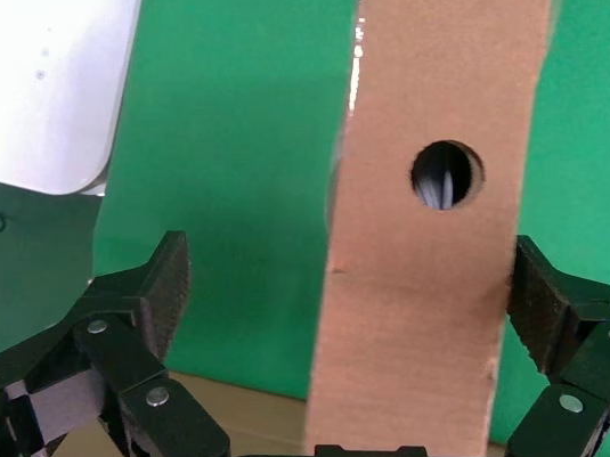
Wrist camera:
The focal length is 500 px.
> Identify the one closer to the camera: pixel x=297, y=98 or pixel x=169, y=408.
pixel x=169, y=408
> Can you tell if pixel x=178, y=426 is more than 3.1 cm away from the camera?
yes
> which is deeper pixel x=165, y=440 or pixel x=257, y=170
pixel x=257, y=170
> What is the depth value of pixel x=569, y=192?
32.1 cm
